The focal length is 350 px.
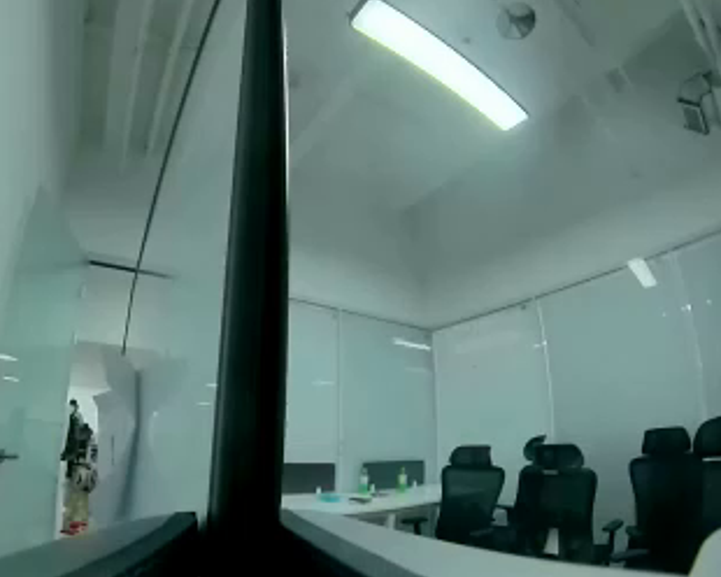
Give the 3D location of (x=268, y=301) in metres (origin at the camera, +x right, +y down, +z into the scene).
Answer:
(-0.022, 0.003, 0.085)

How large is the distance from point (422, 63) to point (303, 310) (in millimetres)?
1831

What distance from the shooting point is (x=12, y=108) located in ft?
2.858

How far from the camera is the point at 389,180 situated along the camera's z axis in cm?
332.3

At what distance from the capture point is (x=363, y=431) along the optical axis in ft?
8.889

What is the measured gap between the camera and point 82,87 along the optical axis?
5.685ft

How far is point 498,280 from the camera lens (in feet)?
10.358

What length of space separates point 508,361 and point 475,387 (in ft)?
1.135

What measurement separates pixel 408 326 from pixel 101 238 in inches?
105.56

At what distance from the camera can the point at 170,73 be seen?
1825 mm

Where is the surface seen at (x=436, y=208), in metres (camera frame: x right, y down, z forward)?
(0.781, -0.812, 3.800)

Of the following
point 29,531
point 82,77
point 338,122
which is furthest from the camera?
point 338,122

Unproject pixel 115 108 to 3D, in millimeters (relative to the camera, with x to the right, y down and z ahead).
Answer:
(-1480, -1281, 1845)

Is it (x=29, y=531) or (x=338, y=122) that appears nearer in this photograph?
(x=29, y=531)

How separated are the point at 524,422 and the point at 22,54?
364.4 centimetres

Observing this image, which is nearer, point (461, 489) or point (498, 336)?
point (461, 489)

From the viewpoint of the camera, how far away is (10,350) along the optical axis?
105.1 centimetres

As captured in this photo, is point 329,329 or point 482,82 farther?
point 329,329

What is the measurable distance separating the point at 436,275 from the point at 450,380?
100.2 centimetres

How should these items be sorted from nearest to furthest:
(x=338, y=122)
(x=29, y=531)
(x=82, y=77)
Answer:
(x=29, y=531), (x=82, y=77), (x=338, y=122)

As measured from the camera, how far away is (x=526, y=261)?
3.019 metres

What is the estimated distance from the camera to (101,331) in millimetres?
1873

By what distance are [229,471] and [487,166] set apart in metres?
3.722
